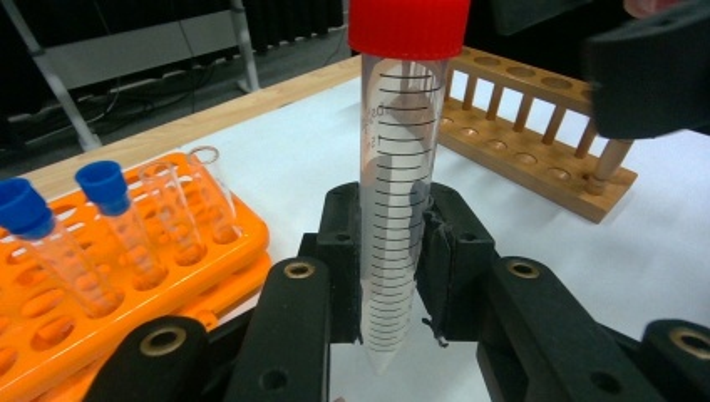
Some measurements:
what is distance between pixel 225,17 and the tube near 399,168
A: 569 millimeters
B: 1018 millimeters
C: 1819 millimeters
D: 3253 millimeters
C
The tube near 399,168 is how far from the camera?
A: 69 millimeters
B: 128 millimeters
A
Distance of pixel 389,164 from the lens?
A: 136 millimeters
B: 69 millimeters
B
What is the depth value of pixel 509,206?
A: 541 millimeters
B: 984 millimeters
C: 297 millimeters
C
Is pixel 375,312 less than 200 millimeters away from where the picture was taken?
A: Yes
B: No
A
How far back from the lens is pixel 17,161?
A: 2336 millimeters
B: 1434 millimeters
B
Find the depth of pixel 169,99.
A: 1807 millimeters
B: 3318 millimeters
A
